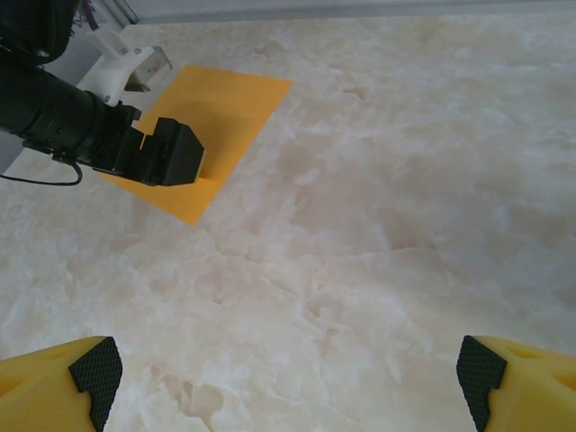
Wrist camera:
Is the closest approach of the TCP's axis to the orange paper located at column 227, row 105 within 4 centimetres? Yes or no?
no
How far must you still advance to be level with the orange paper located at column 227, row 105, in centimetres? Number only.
37.3
